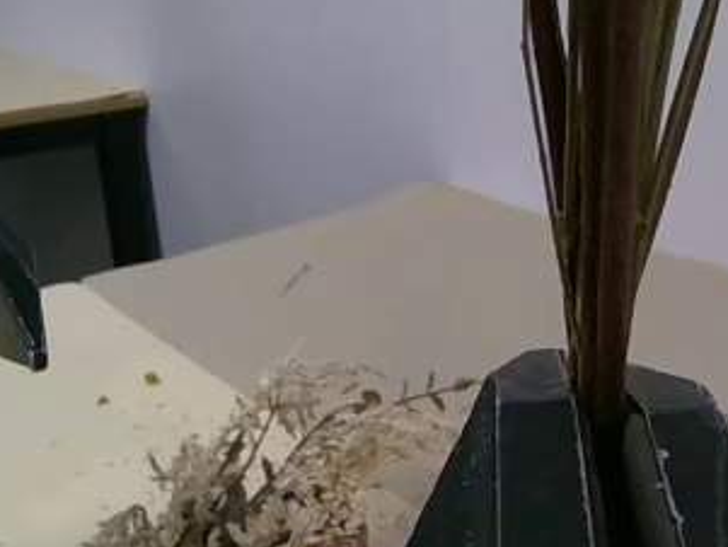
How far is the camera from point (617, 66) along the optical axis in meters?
0.070

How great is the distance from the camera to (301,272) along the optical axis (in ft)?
2.630

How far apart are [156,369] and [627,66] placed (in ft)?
1.988

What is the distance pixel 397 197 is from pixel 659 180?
909mm

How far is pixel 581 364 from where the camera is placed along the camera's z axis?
8.0cm

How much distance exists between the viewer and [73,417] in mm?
592

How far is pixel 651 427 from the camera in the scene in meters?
0.073

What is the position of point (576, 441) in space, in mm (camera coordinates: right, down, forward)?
(16, 13, 72)

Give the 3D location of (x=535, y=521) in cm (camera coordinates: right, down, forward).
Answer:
(1.2, 1.7, 6.5)

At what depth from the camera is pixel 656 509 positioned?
0.066 metres

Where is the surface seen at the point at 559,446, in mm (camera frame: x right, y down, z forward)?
(15, 13, 71)

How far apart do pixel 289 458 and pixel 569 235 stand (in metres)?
0.326

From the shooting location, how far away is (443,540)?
67mm

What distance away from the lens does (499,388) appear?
0.259 feet

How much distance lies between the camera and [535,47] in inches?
3.12

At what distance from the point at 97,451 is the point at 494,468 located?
1.697 feet
